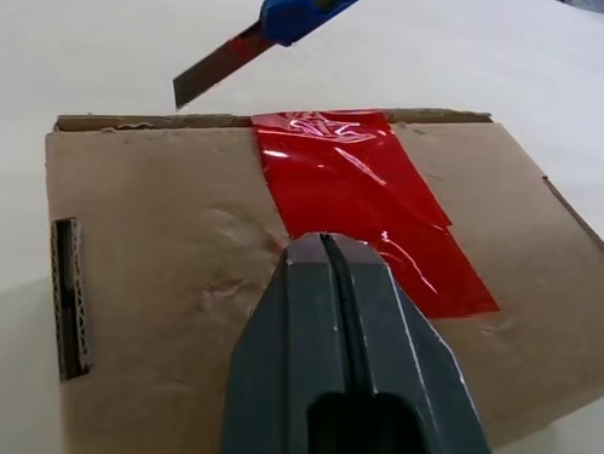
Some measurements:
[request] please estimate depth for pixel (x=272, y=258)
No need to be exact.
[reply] 0.11 m
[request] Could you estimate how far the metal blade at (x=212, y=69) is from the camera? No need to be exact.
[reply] 0.12 m
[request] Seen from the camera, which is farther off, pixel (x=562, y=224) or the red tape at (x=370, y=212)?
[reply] pixel (x=562, y=224)
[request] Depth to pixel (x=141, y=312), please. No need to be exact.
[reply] 0.10 m
